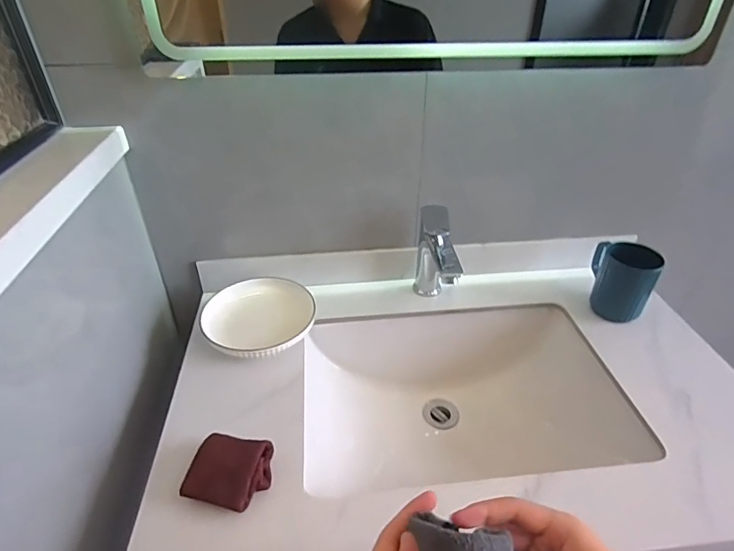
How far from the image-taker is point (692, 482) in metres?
0.536

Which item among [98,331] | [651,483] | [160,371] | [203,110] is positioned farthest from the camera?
[160,371]

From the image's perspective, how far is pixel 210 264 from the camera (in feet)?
2.618

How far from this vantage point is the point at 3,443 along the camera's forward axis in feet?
1.340

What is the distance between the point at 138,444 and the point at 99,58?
1.789 ft

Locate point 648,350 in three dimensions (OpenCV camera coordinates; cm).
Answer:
(42.6, 11.4, 69.2)

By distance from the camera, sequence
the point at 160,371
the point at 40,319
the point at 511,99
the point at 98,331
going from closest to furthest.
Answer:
the point at 40,319 < the point at 98,331 < the point at 160,371 < the point at 511,99

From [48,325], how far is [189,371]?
0.210 meters

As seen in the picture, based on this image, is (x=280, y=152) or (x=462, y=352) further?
(x=462, y=352)

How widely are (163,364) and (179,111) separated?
42.2cm

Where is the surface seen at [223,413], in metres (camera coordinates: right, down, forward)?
(-0.185, 0.178, 0.588)

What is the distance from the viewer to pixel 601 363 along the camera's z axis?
685mm

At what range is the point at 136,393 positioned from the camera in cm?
70.7

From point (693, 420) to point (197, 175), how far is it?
2.574 feet

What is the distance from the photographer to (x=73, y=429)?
0.520 metres

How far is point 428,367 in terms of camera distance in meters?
0.836

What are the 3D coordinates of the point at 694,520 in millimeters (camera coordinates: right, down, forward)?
(365, 273, 508)

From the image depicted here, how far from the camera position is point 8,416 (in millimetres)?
413

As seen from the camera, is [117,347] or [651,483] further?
[117,347]

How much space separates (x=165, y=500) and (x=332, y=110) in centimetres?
52.8

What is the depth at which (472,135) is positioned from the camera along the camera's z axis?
126.0 cm

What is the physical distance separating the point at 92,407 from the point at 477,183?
3.577 ft

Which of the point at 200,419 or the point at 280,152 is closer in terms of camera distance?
the point at 200,419
